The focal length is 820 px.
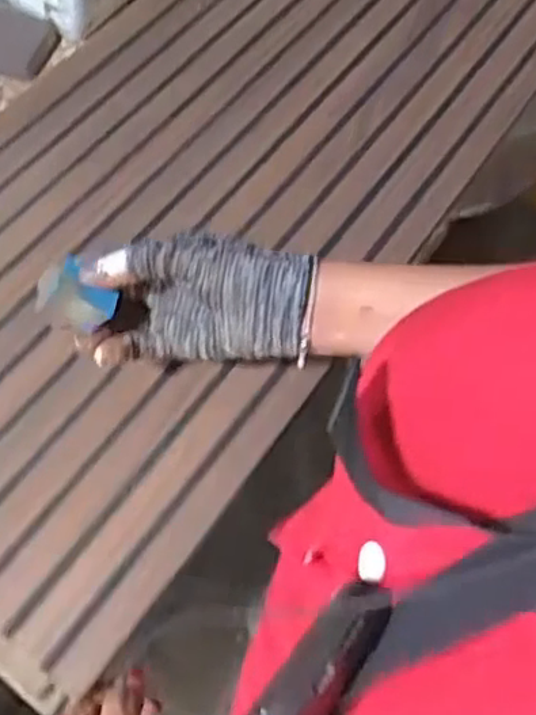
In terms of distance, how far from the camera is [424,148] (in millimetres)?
704

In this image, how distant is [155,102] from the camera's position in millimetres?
730

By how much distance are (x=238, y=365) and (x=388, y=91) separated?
0.337 m

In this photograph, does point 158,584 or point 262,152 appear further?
point 262,152

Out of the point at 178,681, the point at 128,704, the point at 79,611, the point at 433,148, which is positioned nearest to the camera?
the point at 128,704

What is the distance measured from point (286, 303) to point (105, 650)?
234 mm

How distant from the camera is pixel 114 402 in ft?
1.861

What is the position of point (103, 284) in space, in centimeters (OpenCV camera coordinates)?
(-9.7, -4.4, 47.9)

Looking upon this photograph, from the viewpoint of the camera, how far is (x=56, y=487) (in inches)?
21.60

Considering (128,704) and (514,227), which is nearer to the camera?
(128,704)

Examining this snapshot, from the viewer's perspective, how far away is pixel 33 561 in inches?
20.83

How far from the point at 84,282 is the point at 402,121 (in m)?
0.371

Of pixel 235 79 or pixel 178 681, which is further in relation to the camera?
pixel 178 681

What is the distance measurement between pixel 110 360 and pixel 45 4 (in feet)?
1.750

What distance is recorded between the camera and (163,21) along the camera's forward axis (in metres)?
0.776

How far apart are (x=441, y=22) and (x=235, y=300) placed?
46.0 cm

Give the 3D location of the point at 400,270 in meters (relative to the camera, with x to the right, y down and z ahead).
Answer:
(0.080, -0.053, 0.491)

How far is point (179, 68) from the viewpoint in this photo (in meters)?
0.741

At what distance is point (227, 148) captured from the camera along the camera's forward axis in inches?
27.93

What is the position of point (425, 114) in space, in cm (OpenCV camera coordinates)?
(14.0, -21.7, 71.7)

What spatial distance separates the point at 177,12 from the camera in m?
0.787

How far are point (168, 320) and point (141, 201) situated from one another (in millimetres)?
211

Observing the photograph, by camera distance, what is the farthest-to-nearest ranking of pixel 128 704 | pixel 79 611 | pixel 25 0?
pixel 25 0 > pixel 79 611 > pixel 128 704
